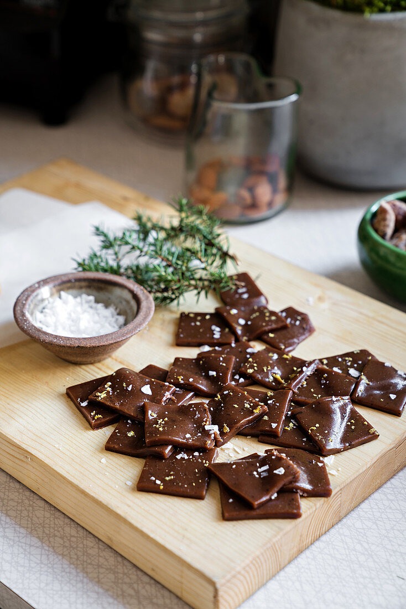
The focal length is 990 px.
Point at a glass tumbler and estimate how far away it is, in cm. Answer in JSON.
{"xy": [241, 139], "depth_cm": 69.1}
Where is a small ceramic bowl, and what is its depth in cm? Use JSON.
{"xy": [102, 293], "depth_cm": 54.7}
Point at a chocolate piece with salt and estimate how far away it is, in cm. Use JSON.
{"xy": [255, 476], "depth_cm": 45.6}
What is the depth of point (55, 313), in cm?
52.9
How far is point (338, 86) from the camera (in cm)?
69.1
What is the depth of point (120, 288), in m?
0.541
